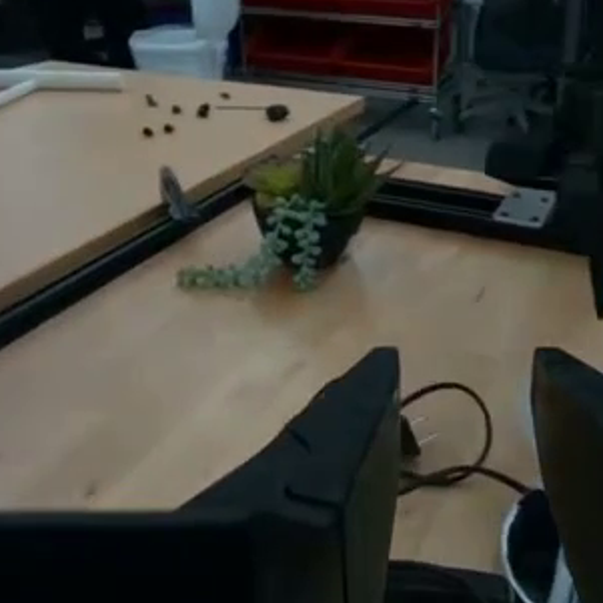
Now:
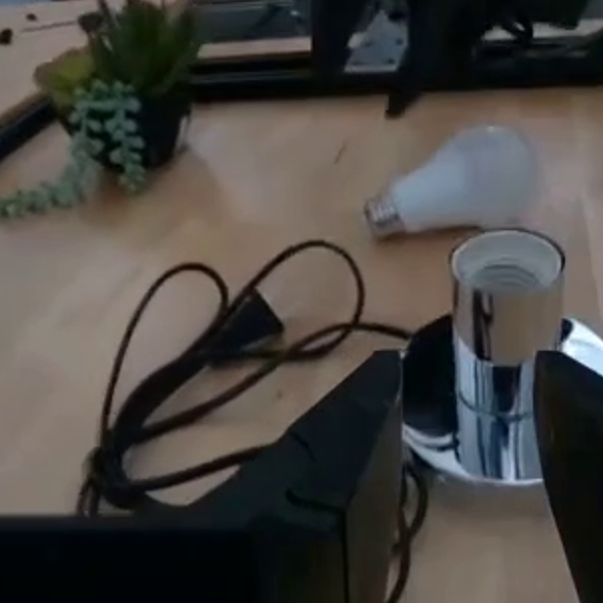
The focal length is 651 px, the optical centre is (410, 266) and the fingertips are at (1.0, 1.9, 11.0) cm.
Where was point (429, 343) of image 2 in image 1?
[544, 507]
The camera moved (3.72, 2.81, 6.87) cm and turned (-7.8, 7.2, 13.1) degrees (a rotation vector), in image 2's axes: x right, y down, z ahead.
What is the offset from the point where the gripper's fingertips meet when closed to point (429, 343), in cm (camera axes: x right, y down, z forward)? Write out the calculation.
Match in image 1: (544, 507)
Lens distortion: small
With the camera's turn undone = (544, 507) rotated by (7.8, -7.2, -13.1) degrees = (496, 382)
Disparity in x = 496 - 429 = 67 px
Pixels from centre = 496 - 410 = 86 px
Depth = (focal length × move right - pixels from centre × move ahead) / disparity = (651 × 3.72 - 86 × 6.87) / 67 = (2421.72 - 590.82) / 67 = 1830.9 / 67 = 27.3 cm
Right of the camera = (x - centre x) × depth / focal length = (429 - 410) × 27.3 / 651 = 0.8 cm
Down from the camera = (y - centre y) × depth / focal length = (343 - 266) × 27.3 / 651 = 3.2 cm
From the fingertips = (right, down, depth) - fingertips = (0.8, 3.2, 27.3) - (1.0, 1.9, 11.0) = (-0.2, 1.3, 16.3) cm
Between the fingers? no
